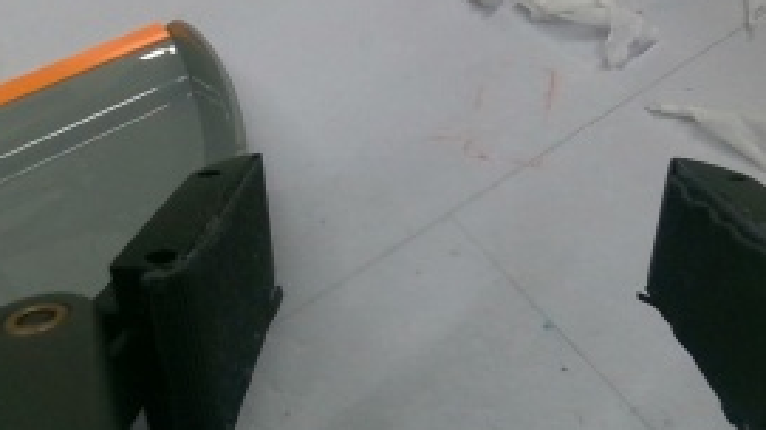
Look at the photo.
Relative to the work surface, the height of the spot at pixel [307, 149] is 0.0 inches.
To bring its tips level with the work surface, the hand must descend 2.2 inches.
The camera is 5.7 inches above the work surface.
